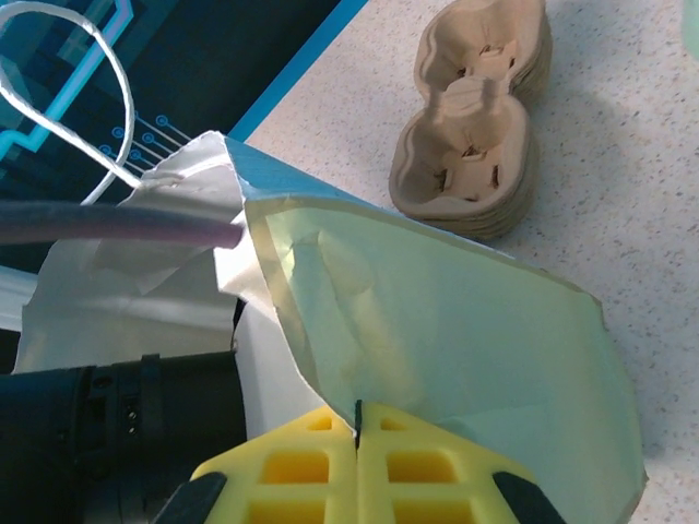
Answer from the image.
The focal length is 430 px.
Of the two, the moulded cup trays at (470, 132) and pixel (20, 386), which is closest to the camera? Format: JSON
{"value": "pixel (20, 386)"}
What's the straight distance from the moulded cup trays at (470, 132) over to the paper bag at (459, 328)? In meters, please. Format: JSON
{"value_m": 0.266}
Is the paper bag at (459, 328) or pixel (257, 454) the nearer one? Format: JSON
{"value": "pixel (257, 454)"}
Pixel (485, 460) — depth? In meters, please. Format: JSON
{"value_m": 0.065}
How far does the camera sit from pixel (292, 74)? In meters, please. Format: JSON
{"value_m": 0.678}
What's the distance to pixel (542, 96) from the camera position? In meters, please. Format: JSON
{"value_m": 0.396}
i need the depth for pixel (384, 231)
In meters, please. Format: JSON
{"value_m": 0.117}
